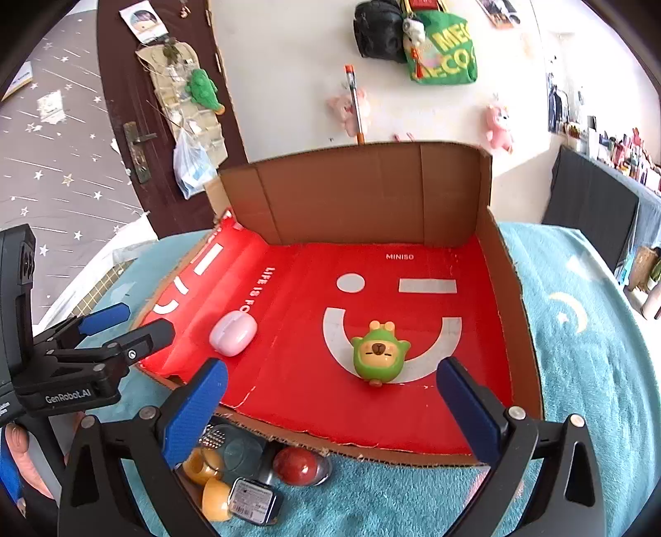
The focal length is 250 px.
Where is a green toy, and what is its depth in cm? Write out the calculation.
Pixel: (379, 353)
Edges: (357, 372), (395, 338)
Apparent size = sqrt((395 - 357)^2 + (372 - 338)^2) = 51 px
Actual size ≈ 3.9 cm
Distance from the camera = focal length * actual size / apparent size = 250 * 3.9 / 51 = 19.1 cm
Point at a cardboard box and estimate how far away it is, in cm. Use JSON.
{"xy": [416, 193], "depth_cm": 27.2}
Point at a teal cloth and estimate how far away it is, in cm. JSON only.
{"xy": [370, 498], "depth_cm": 12.9}
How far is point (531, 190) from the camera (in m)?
1.037
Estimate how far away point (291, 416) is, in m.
0.186
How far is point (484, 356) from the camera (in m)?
0.178
